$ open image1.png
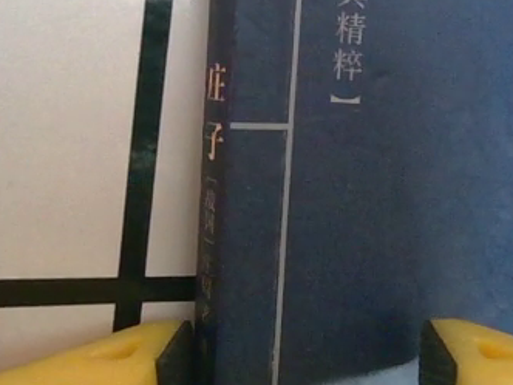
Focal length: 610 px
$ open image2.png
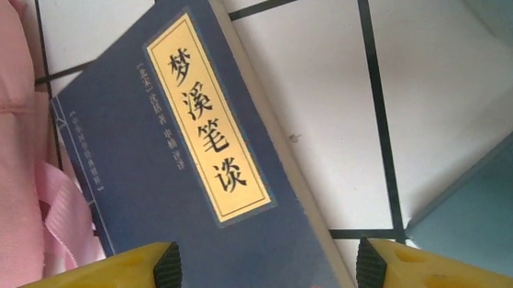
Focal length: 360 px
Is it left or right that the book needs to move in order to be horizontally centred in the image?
Right.
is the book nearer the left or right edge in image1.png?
Right.
